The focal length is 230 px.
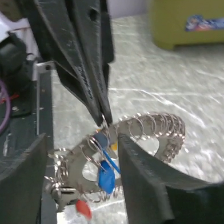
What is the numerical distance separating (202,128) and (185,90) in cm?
10.8

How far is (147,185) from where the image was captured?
6.7 centimetres

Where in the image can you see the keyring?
(156,127)

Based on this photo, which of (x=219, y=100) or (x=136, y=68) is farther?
(x=136, y=68)

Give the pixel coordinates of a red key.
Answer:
[83, 207]

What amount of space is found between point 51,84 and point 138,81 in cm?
22.3

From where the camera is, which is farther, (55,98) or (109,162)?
(55,98)

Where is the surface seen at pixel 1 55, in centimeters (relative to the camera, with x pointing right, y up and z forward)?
(-22.8, 11.6, 44.2)

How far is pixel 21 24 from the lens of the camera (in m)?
0.746

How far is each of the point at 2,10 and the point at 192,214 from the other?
330mm

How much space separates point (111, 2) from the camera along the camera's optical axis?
0.742m

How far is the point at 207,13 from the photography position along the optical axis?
534mm

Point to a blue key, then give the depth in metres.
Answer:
(105, 175), 0.183 metres

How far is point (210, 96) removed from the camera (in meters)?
0.524

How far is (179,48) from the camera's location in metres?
0.638

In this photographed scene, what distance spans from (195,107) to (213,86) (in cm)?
8.1

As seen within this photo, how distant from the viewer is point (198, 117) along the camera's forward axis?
19.27 inches

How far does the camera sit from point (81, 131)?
0.479 meters

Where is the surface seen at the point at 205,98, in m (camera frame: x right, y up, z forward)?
(0.206, 0.030, 0.521)
